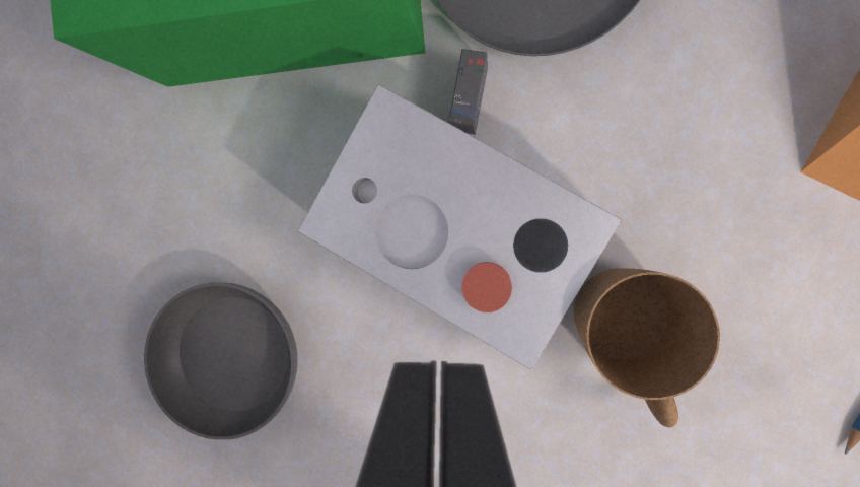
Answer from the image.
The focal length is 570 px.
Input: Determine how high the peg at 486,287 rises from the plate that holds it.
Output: 11 millimetres
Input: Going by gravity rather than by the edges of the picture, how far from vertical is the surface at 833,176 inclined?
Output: 33 degrees
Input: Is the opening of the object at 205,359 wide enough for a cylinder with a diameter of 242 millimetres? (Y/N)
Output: N
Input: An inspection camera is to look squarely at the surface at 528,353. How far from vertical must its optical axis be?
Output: 0 degrees
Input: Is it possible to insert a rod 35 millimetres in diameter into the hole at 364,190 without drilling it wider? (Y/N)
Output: N
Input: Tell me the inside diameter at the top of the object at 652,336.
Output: 73 millimetres
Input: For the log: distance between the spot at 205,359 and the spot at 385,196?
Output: 216 millimetres
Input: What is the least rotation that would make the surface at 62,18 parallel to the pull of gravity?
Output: 90 degrees
